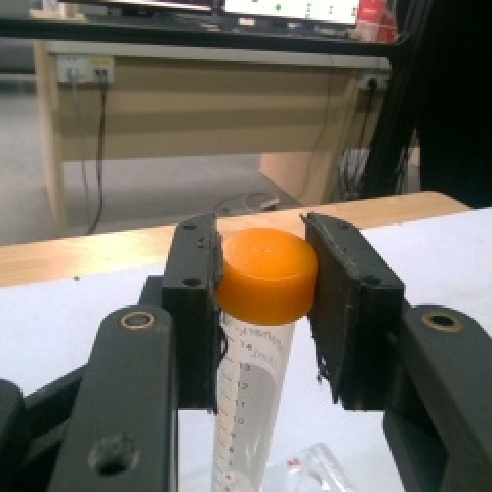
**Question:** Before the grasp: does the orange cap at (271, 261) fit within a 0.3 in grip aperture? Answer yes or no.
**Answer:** No

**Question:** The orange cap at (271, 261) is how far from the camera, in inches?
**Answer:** 3.7 in

